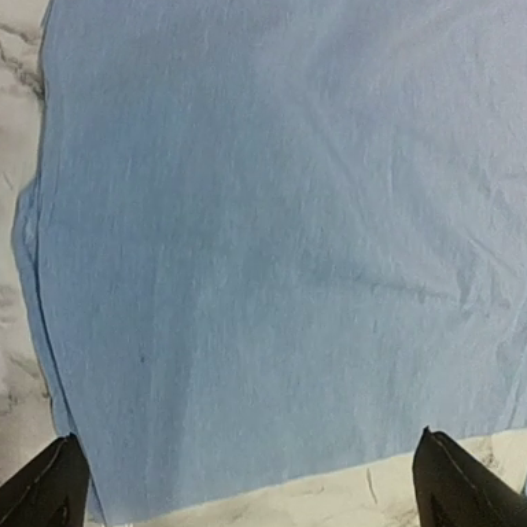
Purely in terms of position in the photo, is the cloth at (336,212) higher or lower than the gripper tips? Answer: higher
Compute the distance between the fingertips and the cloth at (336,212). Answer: 15.6 cm
